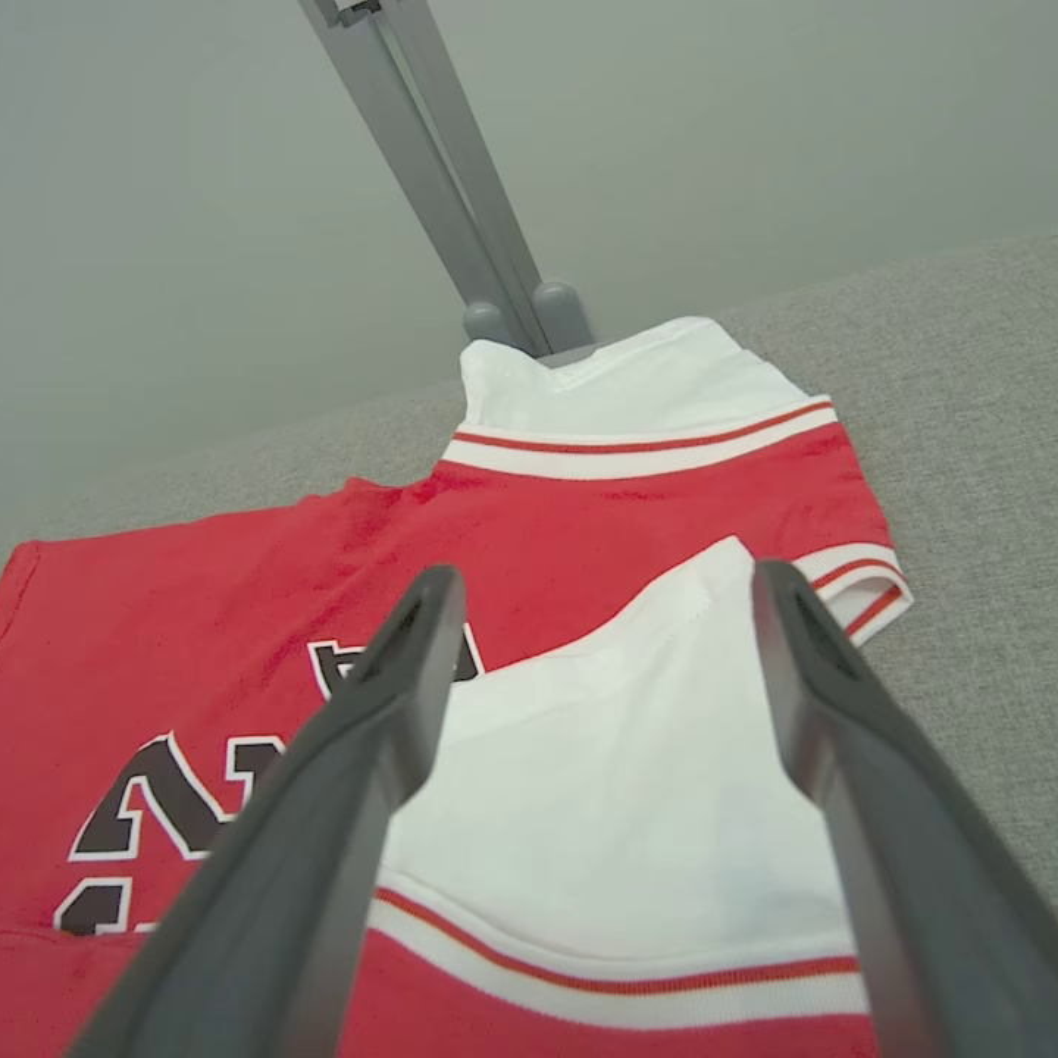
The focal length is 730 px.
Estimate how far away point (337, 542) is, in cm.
30.3
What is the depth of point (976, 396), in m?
0.264
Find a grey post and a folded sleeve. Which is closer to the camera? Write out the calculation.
Grey post: at (434, 146), depth ~ 54.4 cm
Folded sleeve: at (610, 795), depth ~ 20.0 cm
Compare the depths: 20.0 < 54.4
Closer: folded sleeve
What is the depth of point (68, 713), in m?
0.304
